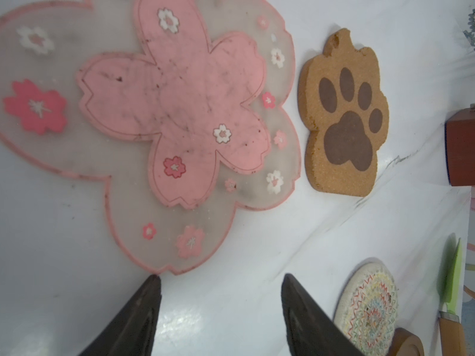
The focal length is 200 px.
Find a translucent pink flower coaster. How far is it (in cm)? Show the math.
Position in the image: (136, 94)
Endpoints: (1, 140), (295, 133)
Span in pixels = √((295 - 1)² + (140 - 133)²) = 294 px
True span ≈ 14.6 cm
Distance from the camera = focal length × true span / span in pixels = 200 × 14.6 / 294 = 9.9 cm
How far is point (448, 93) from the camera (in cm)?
28.4
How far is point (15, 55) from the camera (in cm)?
7.2
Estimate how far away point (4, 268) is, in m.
0.072
